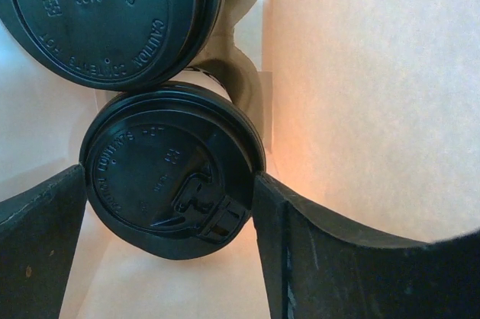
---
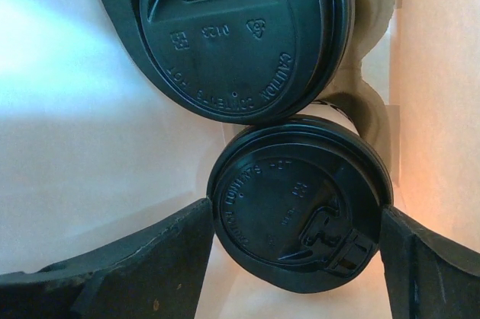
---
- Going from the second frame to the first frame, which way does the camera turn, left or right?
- Right
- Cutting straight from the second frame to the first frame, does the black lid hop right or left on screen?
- Left
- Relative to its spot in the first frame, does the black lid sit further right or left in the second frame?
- Right
